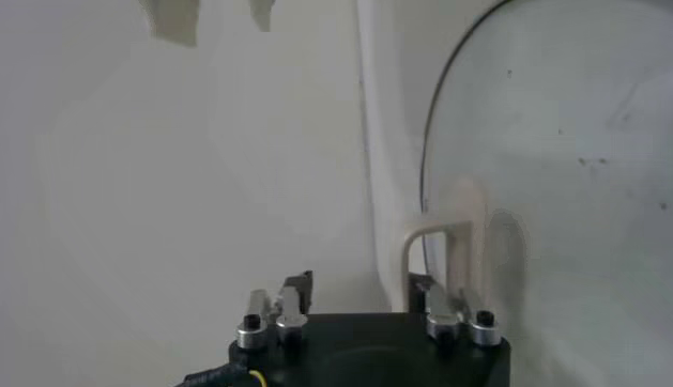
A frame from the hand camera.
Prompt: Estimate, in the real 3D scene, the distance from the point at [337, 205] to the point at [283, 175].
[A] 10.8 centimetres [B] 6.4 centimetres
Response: A

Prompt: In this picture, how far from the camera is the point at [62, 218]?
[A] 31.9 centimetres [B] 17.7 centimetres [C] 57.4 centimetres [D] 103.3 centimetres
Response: C

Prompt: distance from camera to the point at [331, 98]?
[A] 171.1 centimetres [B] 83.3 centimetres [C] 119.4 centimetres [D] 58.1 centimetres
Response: D

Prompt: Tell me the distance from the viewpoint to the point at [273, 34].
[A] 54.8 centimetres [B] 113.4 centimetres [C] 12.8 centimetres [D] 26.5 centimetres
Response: A

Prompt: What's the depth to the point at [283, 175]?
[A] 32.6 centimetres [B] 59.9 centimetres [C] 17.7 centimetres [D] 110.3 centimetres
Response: B

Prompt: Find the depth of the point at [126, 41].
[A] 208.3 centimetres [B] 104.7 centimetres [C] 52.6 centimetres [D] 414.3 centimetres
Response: C

